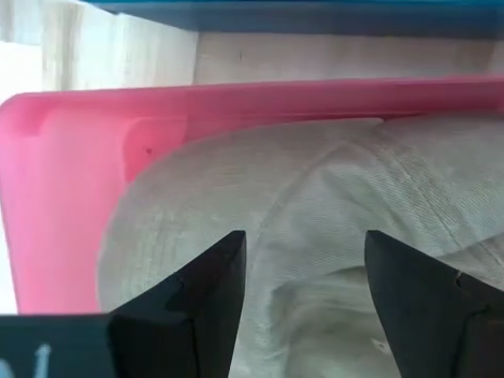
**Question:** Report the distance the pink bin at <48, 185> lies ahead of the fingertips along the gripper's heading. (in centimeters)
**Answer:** Approximately 4.9 centimeters.

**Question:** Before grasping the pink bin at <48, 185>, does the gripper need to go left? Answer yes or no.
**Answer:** yes

